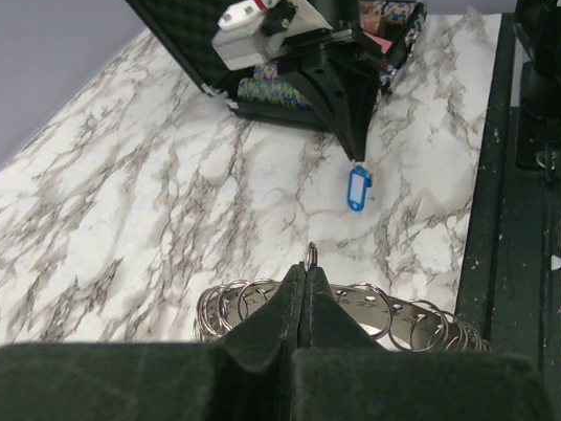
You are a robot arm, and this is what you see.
the blue tag fingertip range: 275 mm.
